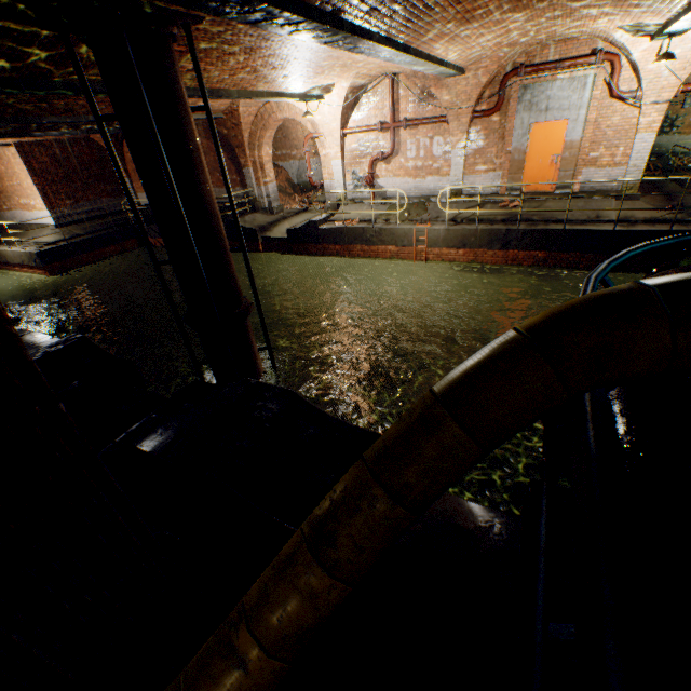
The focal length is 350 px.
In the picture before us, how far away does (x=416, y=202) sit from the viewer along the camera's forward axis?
14047mm

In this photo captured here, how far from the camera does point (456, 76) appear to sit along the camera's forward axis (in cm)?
1050

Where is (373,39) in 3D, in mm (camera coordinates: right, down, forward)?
(425, -4724, 5332)

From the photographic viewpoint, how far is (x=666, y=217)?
1003cm

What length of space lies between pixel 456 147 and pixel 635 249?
1144 centimetres

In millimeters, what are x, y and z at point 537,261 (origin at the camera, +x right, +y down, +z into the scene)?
(6249, -2728, 11266)

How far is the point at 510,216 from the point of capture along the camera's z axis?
11969 millimetres

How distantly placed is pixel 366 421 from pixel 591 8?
11.3 metres

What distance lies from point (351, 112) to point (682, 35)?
9.66 meters

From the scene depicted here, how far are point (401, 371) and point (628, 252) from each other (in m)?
10.9

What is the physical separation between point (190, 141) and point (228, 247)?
1.67 meters

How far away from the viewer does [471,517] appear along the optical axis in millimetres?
3654

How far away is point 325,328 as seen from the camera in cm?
1638

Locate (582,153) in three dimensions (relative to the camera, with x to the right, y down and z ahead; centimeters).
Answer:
(754, -610, 1099)

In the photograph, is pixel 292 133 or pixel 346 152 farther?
pixel 292 133

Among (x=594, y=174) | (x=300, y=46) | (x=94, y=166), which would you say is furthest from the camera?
(x=94, y=166)

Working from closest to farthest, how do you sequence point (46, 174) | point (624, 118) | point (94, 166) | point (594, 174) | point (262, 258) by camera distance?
point (624, 118), point (594, 174), point (262, 258), point (46, 174), point (94, 166)

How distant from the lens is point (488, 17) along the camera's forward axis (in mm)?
6453

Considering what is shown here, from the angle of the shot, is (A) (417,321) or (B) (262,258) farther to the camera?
(B) (262,258)

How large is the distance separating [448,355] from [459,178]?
6683 millimetres

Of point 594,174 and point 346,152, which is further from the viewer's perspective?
point 346,152

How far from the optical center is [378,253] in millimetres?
13680
